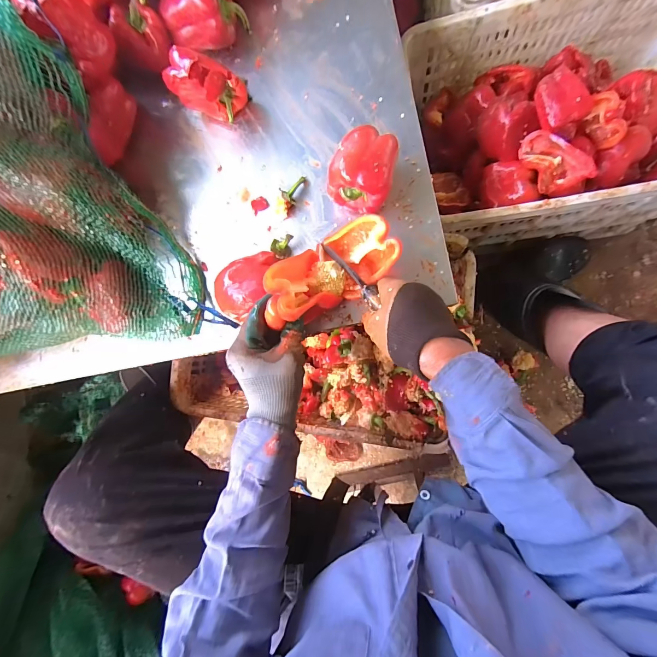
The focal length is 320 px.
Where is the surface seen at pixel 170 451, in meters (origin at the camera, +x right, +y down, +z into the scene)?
(-0.221, 0.173, 0.454)

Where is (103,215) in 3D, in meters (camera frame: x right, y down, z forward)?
(-0.299, -0.150, 0.431)

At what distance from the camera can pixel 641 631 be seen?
22.5 centimetres

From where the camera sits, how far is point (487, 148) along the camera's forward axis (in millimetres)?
573

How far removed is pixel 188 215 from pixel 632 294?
36.97 inches

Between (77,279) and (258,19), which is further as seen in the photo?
(258,19)

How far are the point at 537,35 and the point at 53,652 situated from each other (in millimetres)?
1607

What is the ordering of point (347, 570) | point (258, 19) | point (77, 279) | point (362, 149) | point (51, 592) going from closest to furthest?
1. point (347, 570)
2. point (362, 149)
3. point (77, 279)
4. point (258, 19)
5. point (51, 592)

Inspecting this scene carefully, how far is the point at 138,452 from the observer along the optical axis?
42.8cm

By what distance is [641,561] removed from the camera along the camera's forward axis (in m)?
0.248

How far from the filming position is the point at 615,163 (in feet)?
1.782

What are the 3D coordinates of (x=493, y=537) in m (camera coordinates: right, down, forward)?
(0.190, 0.242, 0.375)

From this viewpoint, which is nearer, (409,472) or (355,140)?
(355,140)

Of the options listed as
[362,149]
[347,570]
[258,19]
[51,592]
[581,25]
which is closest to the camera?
[347,570]

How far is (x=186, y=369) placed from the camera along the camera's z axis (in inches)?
24.49

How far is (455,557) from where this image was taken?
0.283 meters

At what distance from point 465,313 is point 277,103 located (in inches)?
17.15

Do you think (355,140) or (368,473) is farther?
(368,473)

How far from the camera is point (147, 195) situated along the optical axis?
515 mm

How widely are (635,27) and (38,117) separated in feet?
3.246

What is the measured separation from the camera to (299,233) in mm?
478

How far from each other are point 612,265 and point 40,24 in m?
1.081

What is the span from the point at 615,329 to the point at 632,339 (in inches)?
1.02
